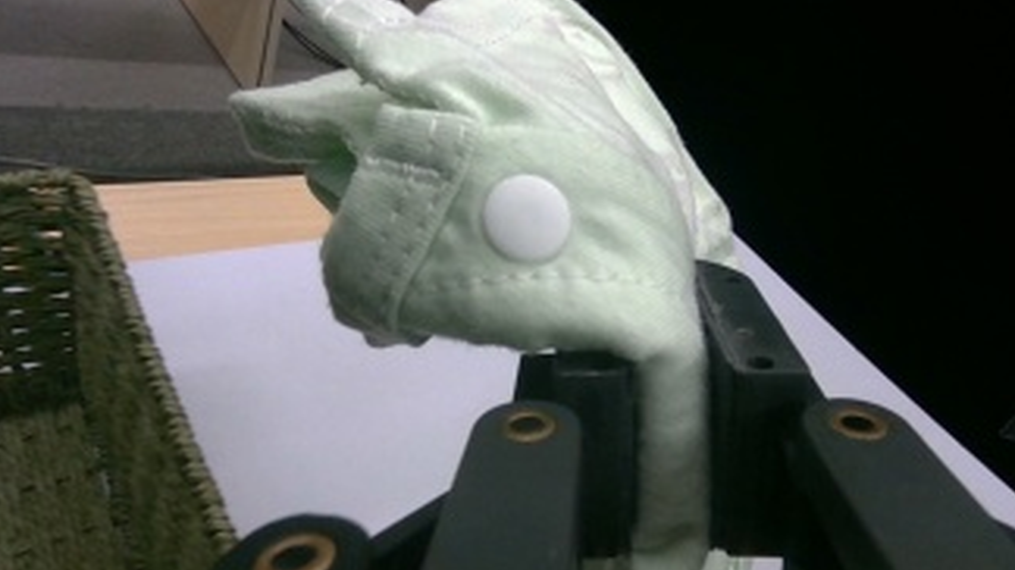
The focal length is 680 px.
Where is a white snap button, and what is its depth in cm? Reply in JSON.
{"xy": [530, 217], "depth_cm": 8.1}
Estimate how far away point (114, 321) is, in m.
0.248
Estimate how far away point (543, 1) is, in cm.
13.9
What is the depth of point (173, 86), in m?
1.658
